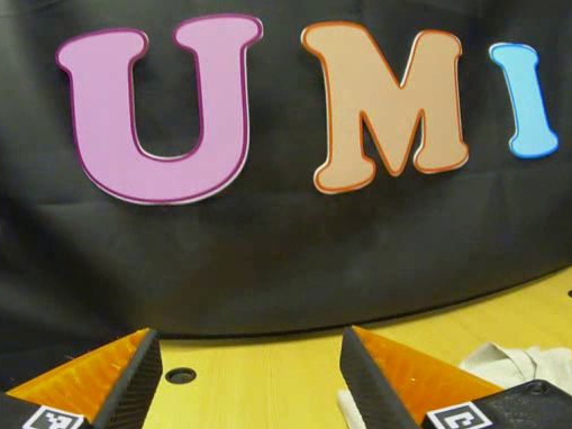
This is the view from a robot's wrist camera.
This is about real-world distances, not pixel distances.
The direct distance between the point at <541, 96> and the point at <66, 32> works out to ninety-five centimetres.
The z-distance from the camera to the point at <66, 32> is forty centimetres.
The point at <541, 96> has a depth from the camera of sixty-three centimetres.
